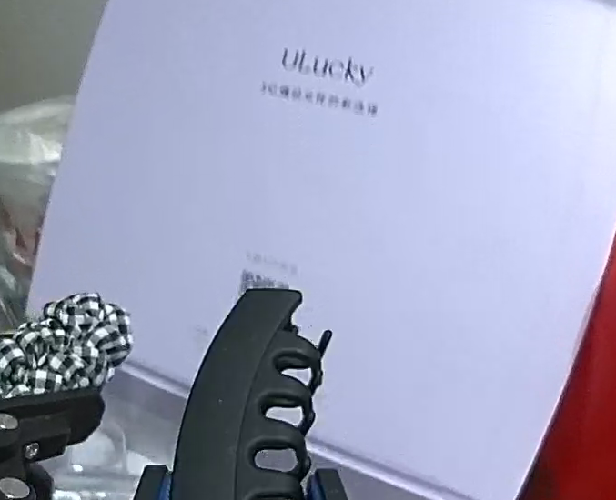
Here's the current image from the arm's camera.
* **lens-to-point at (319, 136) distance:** 19.9 cm
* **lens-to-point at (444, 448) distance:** 18.3 cm
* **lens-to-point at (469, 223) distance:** 18.3 cm
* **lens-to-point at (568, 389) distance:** 17.7 cm
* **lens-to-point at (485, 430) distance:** 17.9 cm
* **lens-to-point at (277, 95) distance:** 20.4 cm
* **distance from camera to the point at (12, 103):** 52.7 cm
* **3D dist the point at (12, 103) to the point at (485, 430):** 55.7 cm
